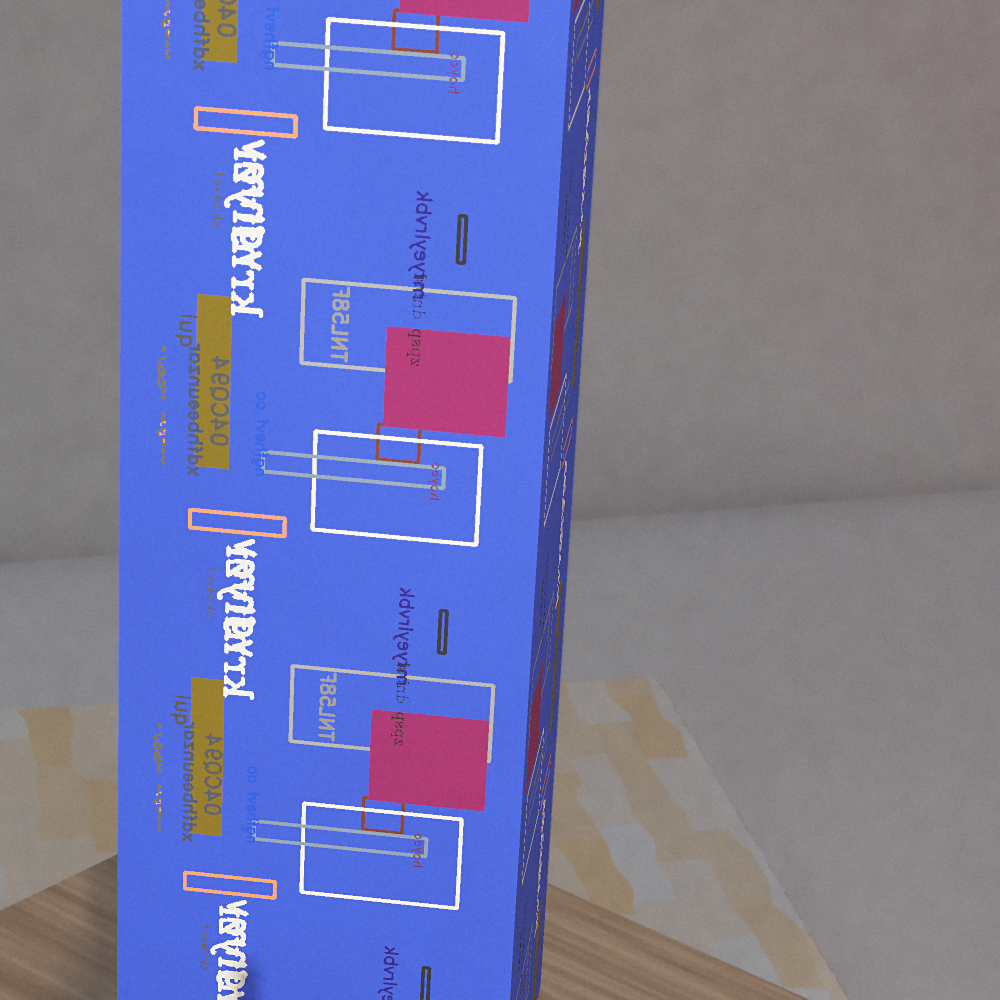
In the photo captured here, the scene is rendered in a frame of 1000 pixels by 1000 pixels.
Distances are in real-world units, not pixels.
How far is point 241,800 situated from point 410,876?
3.2cm

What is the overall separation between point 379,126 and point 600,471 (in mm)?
3154

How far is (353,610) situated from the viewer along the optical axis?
1.711 feet

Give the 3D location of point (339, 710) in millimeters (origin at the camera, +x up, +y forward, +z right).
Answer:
(-36, 529, -27)

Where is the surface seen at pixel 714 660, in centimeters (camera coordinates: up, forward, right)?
(-17.1, 332.0, 22.8)

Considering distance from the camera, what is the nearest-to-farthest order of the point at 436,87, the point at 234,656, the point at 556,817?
1. the point at 436,87
2. the point at 234,656
3. the point at 556,817

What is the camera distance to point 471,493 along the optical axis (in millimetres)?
511

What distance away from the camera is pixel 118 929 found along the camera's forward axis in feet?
1.805

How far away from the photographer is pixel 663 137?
3502 millimetres

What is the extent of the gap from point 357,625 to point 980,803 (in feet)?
8.490

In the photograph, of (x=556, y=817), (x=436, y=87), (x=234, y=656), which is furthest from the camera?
(x=556, y=817)

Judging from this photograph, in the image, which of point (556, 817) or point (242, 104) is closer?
point (242, 104)

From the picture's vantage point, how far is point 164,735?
53.5cm

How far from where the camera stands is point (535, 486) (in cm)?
50.9

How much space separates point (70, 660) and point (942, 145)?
1.178 metres

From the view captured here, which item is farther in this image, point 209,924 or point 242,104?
point 209,924

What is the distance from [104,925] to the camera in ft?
2.101

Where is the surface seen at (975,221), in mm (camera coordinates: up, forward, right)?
(327, 3664, 558)

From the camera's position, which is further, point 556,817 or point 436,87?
point 556,817

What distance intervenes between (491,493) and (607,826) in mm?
1140

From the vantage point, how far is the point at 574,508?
364.9cm

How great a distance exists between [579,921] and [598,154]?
2.875 m

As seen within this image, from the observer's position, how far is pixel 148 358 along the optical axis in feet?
1.670
